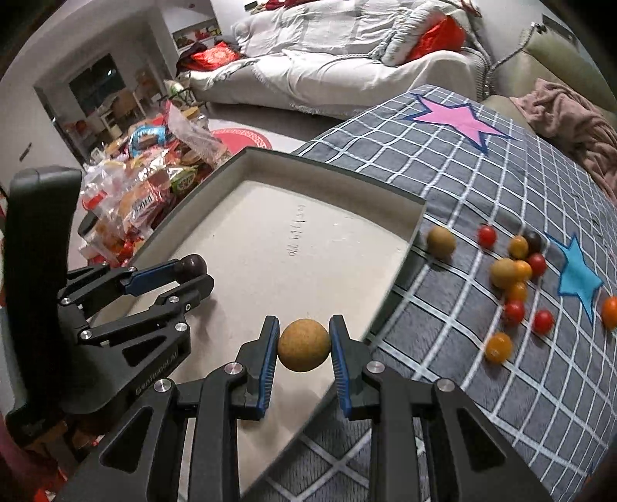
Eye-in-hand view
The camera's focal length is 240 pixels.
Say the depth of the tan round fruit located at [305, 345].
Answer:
104 mm from the camera.
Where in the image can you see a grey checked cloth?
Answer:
[482, 185]
